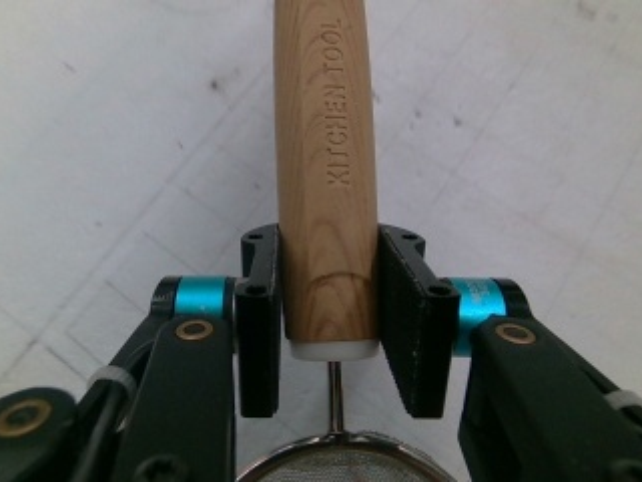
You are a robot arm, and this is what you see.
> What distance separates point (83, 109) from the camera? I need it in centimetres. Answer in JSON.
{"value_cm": 15.0}
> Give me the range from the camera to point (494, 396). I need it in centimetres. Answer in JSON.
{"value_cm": 6.4}
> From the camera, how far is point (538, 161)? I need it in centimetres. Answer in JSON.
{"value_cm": 15.4}
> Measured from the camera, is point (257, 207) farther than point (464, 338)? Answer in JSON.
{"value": true}
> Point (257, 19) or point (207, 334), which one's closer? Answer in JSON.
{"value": "point (207, 334)"}
